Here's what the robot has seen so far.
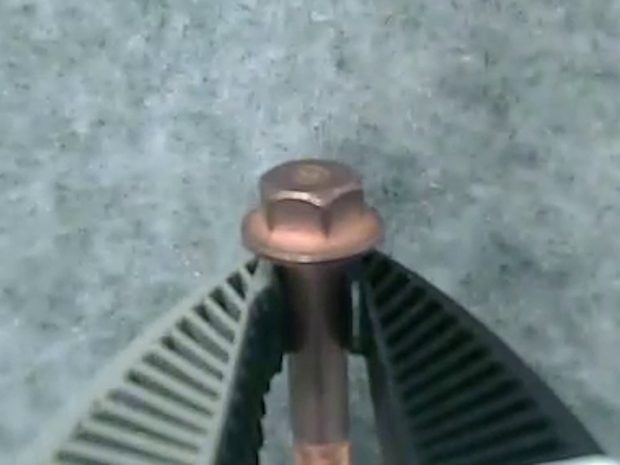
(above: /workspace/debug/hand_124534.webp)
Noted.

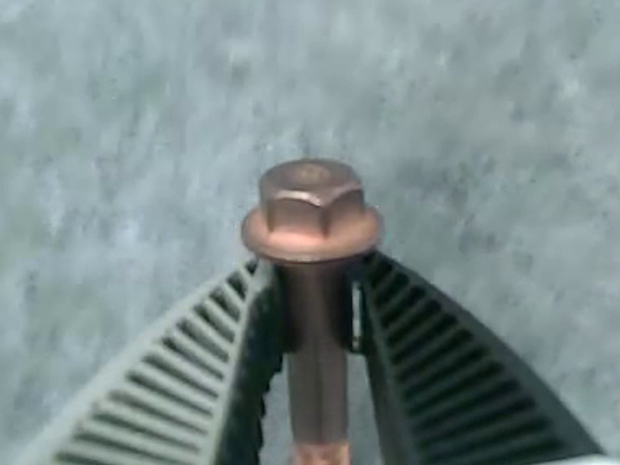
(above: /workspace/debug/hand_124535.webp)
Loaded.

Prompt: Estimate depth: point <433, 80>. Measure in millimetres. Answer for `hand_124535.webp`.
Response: about 181 millimetres

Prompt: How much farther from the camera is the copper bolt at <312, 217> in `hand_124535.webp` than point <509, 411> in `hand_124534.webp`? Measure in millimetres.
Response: 23 millimetres

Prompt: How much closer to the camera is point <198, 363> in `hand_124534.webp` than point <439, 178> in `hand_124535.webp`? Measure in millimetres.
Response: 73 millimetres

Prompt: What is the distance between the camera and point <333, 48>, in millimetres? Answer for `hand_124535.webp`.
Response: about 178 millimetres

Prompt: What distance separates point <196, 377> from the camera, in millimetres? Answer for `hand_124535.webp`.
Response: about 99 millimetres

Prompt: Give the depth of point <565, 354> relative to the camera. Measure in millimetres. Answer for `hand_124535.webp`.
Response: about 169 millimetres

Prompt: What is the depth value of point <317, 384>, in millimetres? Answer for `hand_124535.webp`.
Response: about 125 millimetres

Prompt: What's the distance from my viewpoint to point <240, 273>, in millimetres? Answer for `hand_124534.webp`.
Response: about 120 millimetres

